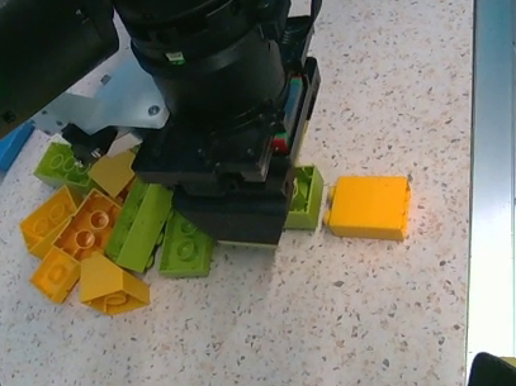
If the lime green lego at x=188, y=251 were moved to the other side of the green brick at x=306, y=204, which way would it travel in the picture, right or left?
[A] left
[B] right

B

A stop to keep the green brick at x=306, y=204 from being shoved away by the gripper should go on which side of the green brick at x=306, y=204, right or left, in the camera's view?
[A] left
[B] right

B

